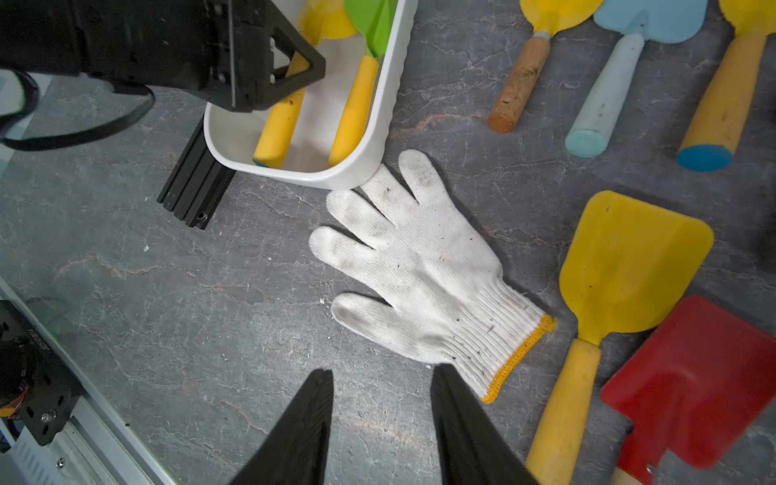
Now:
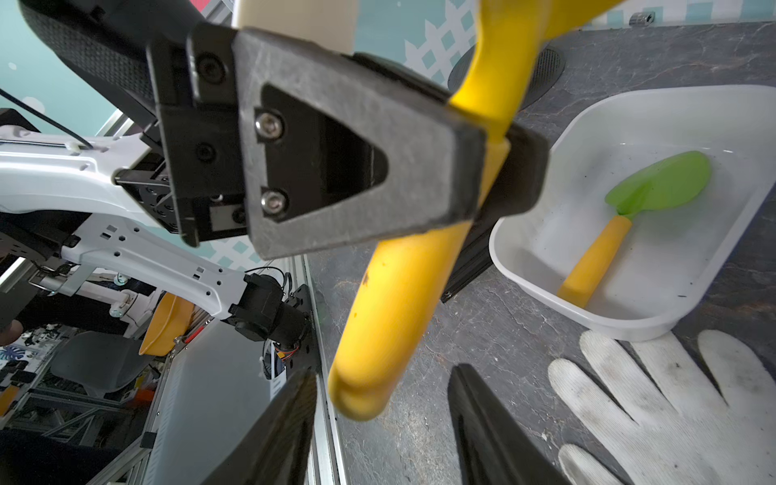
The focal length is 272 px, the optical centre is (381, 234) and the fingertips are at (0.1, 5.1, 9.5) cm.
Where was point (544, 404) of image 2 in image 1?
[316, 275]
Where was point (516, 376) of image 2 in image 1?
[289, 264]
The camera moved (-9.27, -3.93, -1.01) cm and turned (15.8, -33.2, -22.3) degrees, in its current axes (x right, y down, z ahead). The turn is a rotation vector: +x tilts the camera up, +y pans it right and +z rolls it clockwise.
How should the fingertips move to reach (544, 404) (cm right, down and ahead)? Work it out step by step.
Same point in image 1: (316, 275)
Lens distortion: small
Corrected for the turn = (316, 275) rotated by (-15.8, 33.2, 22.3) degrees = (448, 360)
Parallax in x = 448 - 544 = -96 px
Pixels from centre = 448 - 381 = 67 px
Depth = (focal length × move right - pixels from centre × move ahead) / parallax = (272 × (-9.27) - 67 × (-1.01)) / (-96) = (-2521.44 - (-67.67)) / (-96) = -2453.77 / (-96) = 25.6 cm
Right of the camera ≈ 15.4 cm
Down from the camera ≈ 15.0 cm
From the fingertips = (right, down, depth) - fingertips = (15.4, 15.0, 25.6) - (0.1, 5.1, 9.5) = (15.3, 9.9, 16.1) cm
Between the fingers? no
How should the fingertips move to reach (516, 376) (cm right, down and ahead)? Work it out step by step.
Same point in image 1: (289, 264)
Lens distortion: small
Corrected for the turn = (289, 264) rotated by (-15.8, 33.2, 22.3) degrees = (428, 334)
Parallax in x = 428 - 516 = -88 px
Pixels from centre = 428 - 381 = 47 px
Depth = (focal length × move right - pixels from centre × move ahead) / parallax = (272 × (-9.27) - 47 × (-1.01)) / (-88) = (-2521.44 - (-47.47)) / (-88) = -2473.97 / (-88) = 28.1 cm
Right of the camera ≈ 13.9 cm
Down from the camera ≈ 13.7 cm
From the fingertips = (right, down, depth) - fingertips = (13.9, 13.7, 28.1) - (0.1, 5.1, 9.5) = (13.8, 8.6, 18.6) cm
Between the fingers? no
